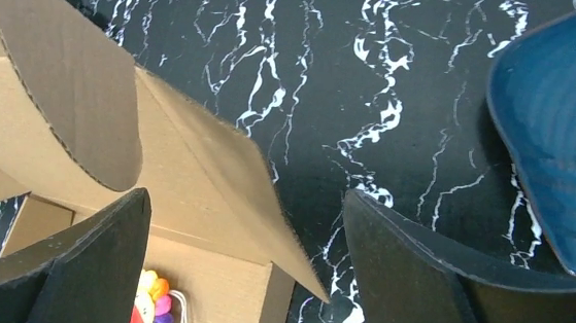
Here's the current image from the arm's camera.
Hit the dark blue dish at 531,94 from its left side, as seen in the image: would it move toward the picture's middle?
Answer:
No.
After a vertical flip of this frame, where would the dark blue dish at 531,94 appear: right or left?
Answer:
Right.
